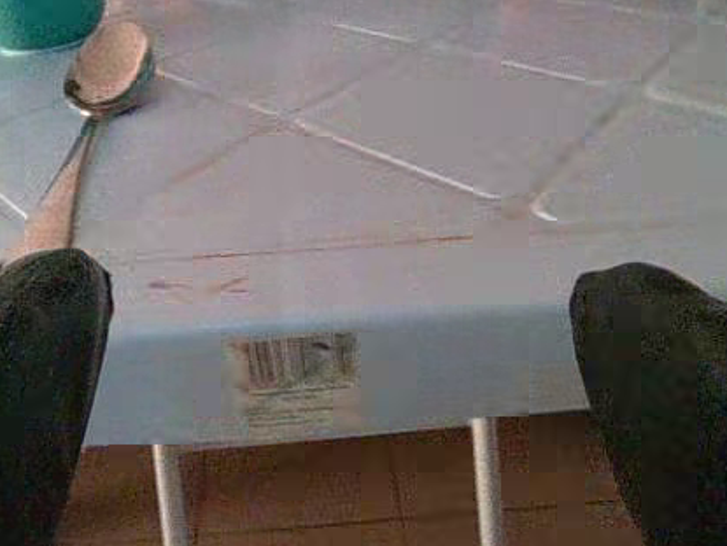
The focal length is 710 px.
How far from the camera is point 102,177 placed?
0.240m

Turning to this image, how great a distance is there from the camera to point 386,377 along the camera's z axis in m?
0.186

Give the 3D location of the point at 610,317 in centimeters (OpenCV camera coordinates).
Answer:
(3.2, 0.6, 9.6)

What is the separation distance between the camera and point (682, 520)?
0.078 meters

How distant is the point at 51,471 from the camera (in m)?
0.074

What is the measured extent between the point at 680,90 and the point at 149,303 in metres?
0.218

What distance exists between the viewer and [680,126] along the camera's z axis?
0.829ft

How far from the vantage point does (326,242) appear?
200mm

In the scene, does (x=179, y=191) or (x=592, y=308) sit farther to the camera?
(x=179, y=191)

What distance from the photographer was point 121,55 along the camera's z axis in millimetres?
307

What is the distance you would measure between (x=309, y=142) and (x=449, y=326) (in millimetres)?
106

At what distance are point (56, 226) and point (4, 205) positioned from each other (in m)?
0.032

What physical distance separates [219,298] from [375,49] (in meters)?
0.202

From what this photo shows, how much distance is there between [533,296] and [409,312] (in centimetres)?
3.1

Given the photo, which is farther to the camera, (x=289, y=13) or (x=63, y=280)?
(x=289, y=13)

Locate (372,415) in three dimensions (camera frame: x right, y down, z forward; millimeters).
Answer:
(2, 38, 191)

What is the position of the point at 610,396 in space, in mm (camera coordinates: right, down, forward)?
(32, 16, 95)

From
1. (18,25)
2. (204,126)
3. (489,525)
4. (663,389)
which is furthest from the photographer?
(489,525)

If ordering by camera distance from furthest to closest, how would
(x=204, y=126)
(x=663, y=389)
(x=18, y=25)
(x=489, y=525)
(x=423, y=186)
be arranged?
(x=489, y=525)
(x=18, y=25)
(x=204, y=126)
(x=423, y=186)
(x=663, y=389)

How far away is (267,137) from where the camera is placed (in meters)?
0.263

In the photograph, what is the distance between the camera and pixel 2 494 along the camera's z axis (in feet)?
0.209

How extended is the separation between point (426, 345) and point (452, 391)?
0.016 m

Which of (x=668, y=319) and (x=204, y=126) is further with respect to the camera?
(x=204, y=126)
